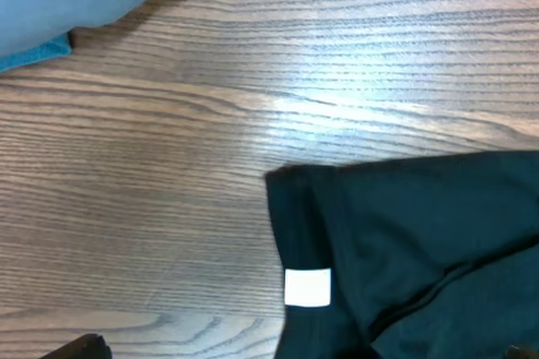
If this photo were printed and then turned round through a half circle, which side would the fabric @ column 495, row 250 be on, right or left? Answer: Left
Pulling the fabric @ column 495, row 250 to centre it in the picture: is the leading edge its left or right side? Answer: Left
